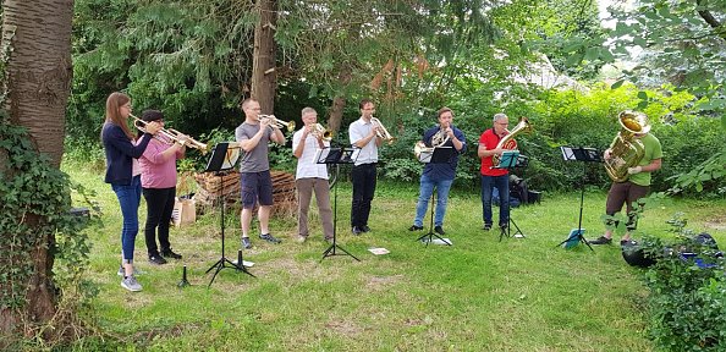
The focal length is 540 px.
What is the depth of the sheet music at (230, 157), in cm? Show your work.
Opposite edges: (236, 142), (228, 169)
True span ≈ 28.7 cm
Span in pixels = √((236 - 228)² + (169 - 142)²) = 28 px
Depth = focal length · true span / span in pixels = 540 · 28.7 / 28 = 553.5 cm
